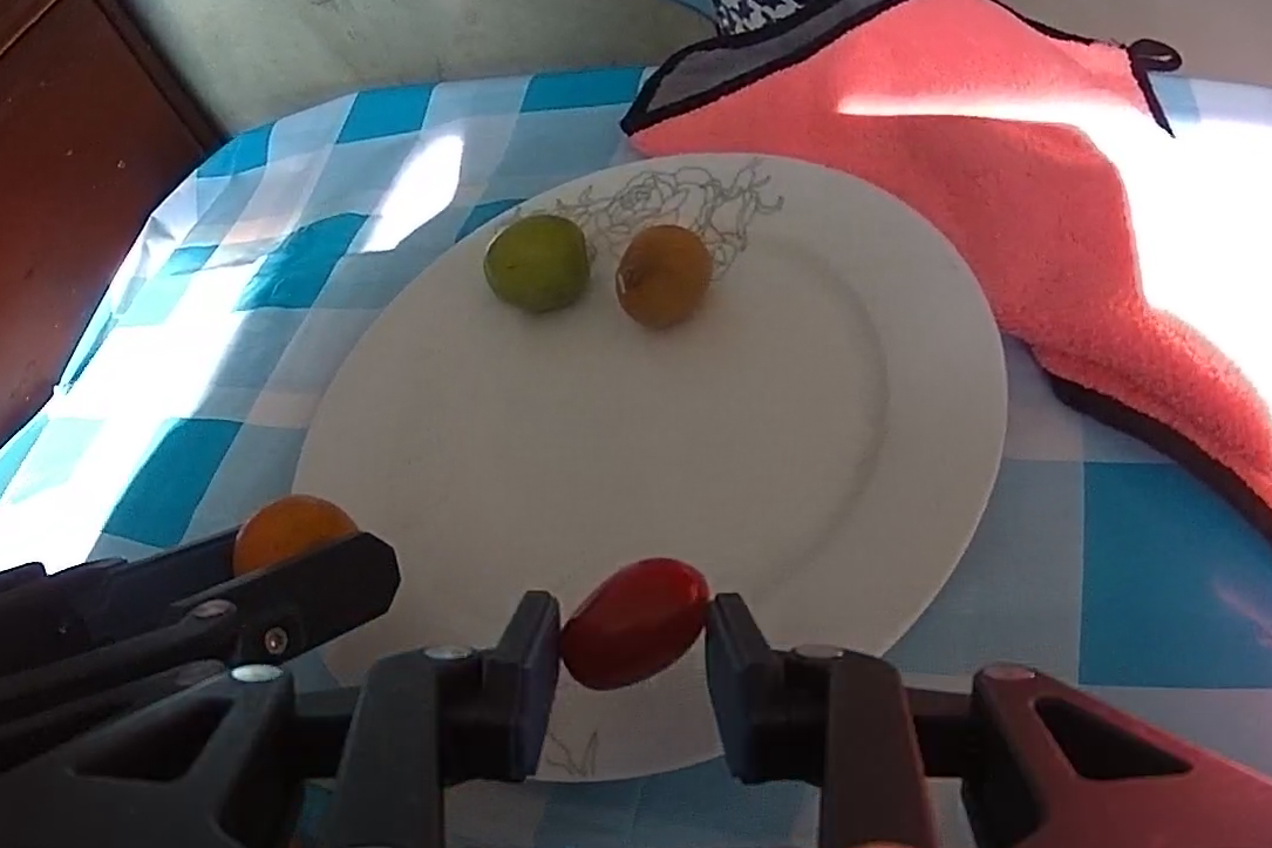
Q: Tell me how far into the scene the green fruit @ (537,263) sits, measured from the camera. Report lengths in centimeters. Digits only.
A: 26.0
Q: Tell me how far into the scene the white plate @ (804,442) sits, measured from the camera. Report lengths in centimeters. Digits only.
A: 21.4
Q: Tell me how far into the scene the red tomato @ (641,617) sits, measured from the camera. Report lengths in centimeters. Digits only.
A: 12.7
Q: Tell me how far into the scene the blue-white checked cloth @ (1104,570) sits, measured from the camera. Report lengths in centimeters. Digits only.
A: 17.4
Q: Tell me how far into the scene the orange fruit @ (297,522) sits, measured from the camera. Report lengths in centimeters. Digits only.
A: 18.2
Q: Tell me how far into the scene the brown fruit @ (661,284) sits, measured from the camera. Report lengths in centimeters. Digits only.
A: 24.4
